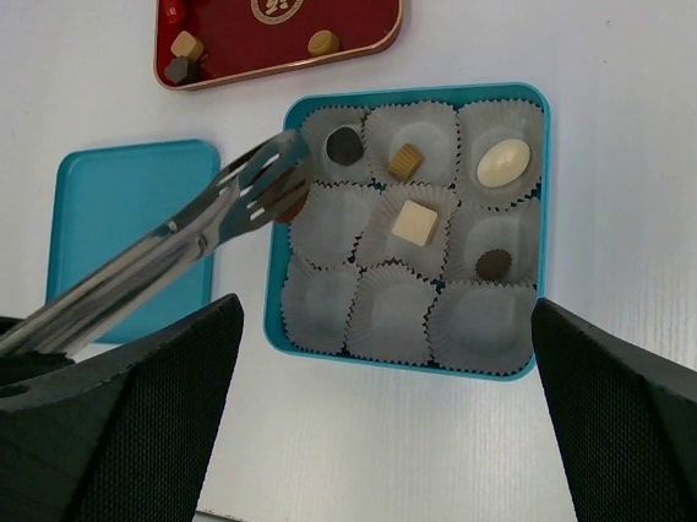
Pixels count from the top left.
Question: The teal box @ x=458, y=97 lands on which side, right or left, if the image is flipped side-to-side?
Answer: left

Question: Suppose the teal box @ x=458, y=97 gets flicked horizontally so it crosses the whole picture before leaving. Does it go right or left?
Answer: left

